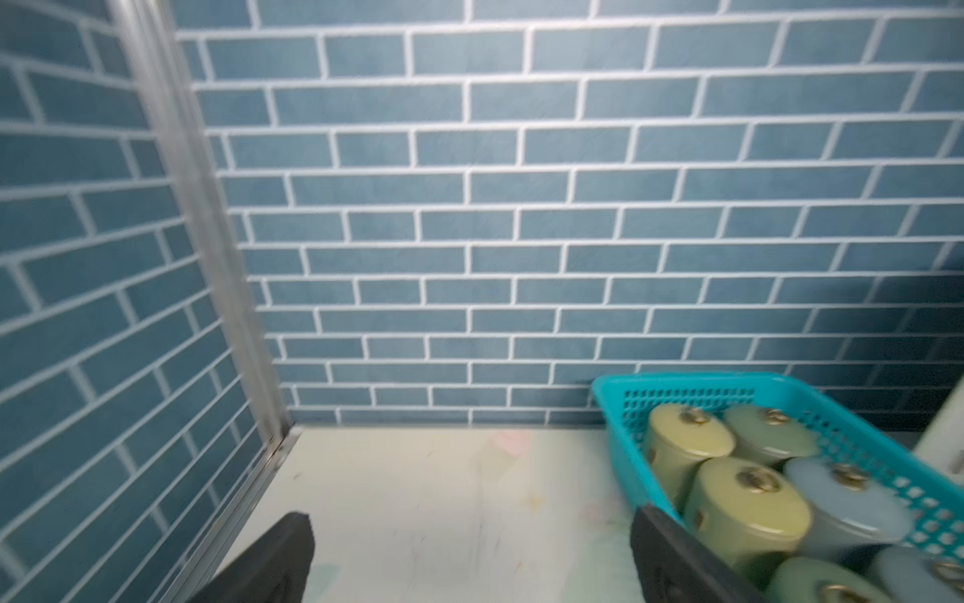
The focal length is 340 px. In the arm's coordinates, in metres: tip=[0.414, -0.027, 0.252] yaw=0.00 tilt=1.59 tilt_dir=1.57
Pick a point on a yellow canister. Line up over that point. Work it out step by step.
Yellow canister: pixel (746, 501)
Where the gripper would land: below the picture
Offset right in the picture ~ 0.241 m
Offset up in the picture ~ 0.133 m
Picture right, in the arm's axes = (cos(yaw), sin(yaw)) = (cos(0.00), sin(0.00)) = (1.000, 0.000)
Picture up, in the arm's axes = (-sin(yaw), cos(yaw)) = (0.000, 1.000)
Move = offset right * picture right + offset up * picture up = 0.241 * (1.000, 0.000) + 0.133 * (0.000, 1.000) = (0.241, 0.133) m
New position = tip + move = (0.414, -0.027) + (0.241, 0.133) = (0.655, 0.106) m
Distance to move = sqrt(0.241**2 + 0.133**2) = 0.275 m
Lined up already (within 0.02 m)? 0.275 >= 0.02, so no
